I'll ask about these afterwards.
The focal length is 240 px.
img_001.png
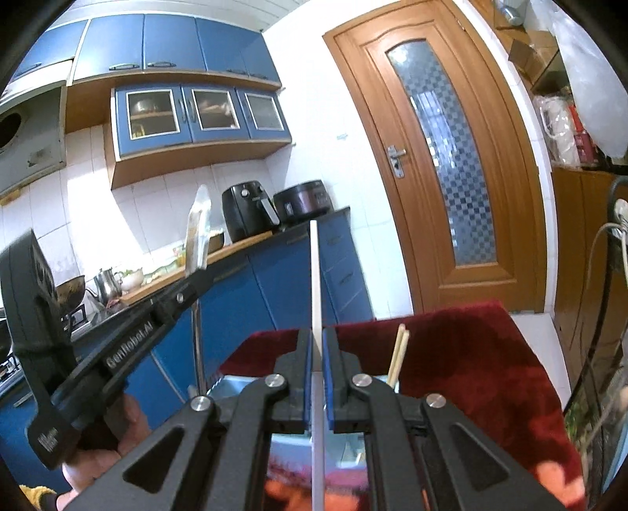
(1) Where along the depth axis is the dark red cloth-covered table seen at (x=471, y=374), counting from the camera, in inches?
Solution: 9.5 in
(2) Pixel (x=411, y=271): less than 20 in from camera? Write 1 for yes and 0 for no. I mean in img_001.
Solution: 0
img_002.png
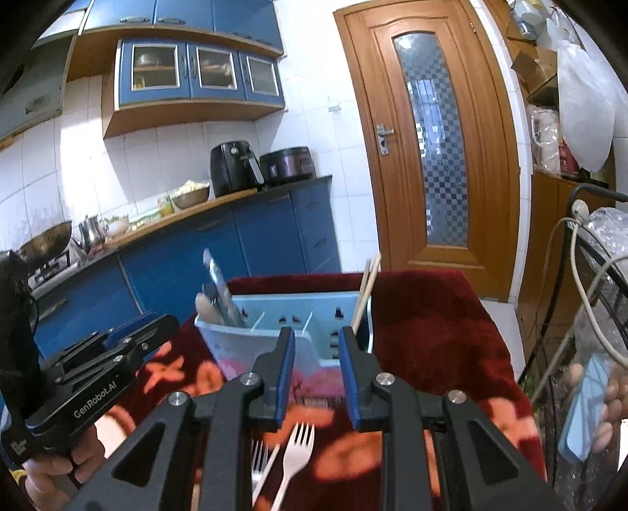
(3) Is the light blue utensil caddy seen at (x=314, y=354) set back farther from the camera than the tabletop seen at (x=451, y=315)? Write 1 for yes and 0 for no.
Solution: 0
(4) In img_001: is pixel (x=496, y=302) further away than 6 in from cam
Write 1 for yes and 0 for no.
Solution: 1
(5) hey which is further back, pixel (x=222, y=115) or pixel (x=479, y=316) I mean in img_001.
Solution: Pixel (x=222, y=115)
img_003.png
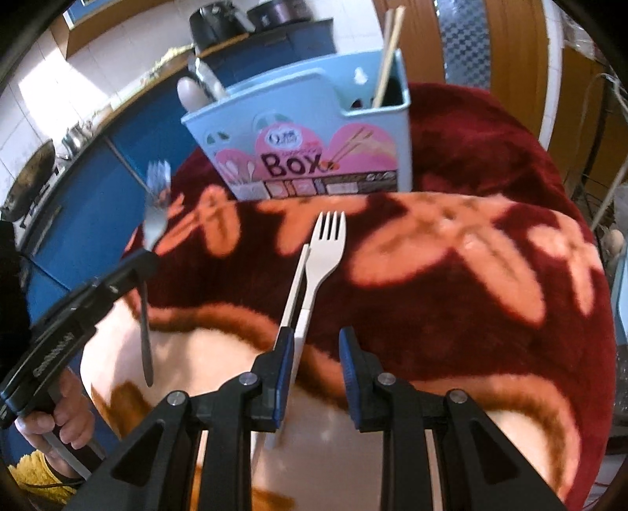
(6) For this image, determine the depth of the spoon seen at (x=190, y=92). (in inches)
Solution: 5.3 in
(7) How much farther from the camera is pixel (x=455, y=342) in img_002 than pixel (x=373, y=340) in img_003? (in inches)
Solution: 5.6 in
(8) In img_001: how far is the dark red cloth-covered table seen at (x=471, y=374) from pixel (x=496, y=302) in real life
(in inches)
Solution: 7.7 in
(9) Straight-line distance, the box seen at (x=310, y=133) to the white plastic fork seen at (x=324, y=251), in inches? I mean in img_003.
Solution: 3.5 in
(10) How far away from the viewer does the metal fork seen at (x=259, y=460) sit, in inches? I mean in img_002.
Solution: 7.1 in
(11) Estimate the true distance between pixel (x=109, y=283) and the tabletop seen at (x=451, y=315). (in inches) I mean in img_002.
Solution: 32.1 in
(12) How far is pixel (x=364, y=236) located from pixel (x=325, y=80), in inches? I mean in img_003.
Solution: 4.4 in
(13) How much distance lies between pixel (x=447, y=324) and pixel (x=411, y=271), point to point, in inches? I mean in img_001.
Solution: 41.3 in
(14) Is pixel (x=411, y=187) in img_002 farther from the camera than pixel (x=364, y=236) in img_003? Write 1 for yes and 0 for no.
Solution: 1
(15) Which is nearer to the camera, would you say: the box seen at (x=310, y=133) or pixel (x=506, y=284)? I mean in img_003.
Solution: Pixel (x=506, y=284)
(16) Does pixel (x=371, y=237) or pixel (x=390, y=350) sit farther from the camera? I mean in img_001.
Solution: Pixel (x=371, y=237)
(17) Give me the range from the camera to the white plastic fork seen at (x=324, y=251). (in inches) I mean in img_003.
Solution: 6.7 in
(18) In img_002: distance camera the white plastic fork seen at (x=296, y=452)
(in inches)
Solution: 7.4 in
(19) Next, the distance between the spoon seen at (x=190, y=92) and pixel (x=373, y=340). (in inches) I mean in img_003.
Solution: 9.0 in
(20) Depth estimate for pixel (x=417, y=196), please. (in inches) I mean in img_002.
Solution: 47.9 in
